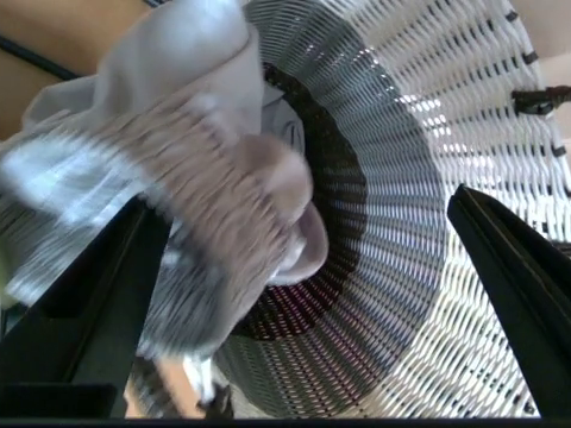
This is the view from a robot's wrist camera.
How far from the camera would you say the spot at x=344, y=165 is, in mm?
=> 602 millimetres.
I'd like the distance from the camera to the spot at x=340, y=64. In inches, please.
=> 19.9 inches.
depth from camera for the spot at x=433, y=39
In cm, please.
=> 40.2 centimetres.
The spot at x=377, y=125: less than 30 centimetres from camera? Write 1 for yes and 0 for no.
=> 0
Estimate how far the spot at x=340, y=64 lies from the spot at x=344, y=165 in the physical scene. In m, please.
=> 0.156 metres.
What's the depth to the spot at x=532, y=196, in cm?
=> 36.3 centimetres.
